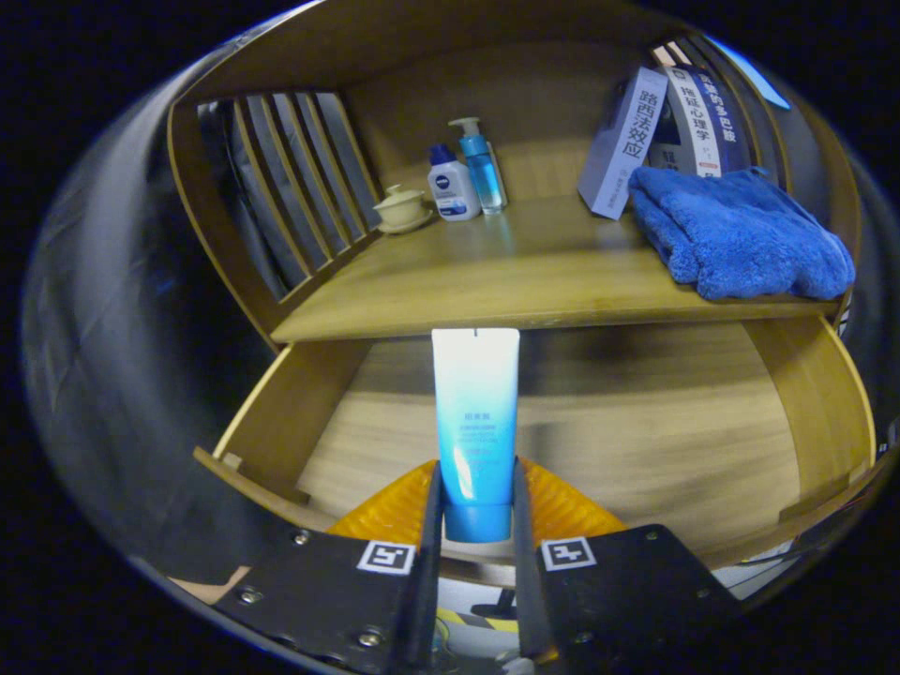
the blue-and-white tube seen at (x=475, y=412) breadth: 3.2 centimeters
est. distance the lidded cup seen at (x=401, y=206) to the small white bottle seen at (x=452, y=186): 8.0 centimeters
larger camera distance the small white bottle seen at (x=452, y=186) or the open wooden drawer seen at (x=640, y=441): the small white bottle
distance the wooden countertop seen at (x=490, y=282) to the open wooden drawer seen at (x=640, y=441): 18.5 centimeters
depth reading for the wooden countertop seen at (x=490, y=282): 23.0 centimeters
